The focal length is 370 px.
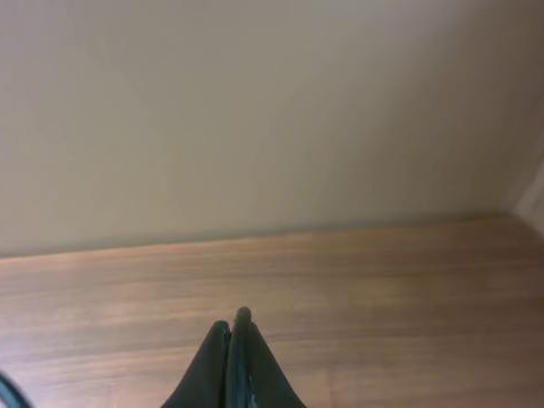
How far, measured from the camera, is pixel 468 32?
22.37 inches

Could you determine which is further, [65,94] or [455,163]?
[455,163]

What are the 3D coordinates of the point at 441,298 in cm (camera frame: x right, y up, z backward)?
(27.9, -15.8, -63.9)

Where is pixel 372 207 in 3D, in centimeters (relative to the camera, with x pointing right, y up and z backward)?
(19.8, -0.8, -76.1)

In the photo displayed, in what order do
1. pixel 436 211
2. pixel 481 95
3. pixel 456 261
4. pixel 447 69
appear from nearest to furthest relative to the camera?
pixel 447 69, pixel 481 95, pixel 456 261, pixel 436 211

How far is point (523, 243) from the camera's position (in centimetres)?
74.6

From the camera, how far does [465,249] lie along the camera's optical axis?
28.74 inches

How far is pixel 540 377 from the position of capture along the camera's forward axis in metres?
0.539

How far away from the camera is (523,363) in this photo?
1.825 ft

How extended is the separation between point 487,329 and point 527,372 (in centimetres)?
7.0

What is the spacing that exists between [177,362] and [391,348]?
12.60 inches

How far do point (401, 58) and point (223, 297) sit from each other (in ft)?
1.563

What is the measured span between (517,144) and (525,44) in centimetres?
18.8

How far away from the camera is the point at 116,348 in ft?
1.802

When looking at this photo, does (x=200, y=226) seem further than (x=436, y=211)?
No

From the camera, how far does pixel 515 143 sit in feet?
2.330

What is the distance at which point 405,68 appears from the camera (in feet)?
1.927

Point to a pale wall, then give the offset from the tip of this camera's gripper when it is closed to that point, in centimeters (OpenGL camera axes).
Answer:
(218, 113), offset (-7.8, 17.9, -49.0)
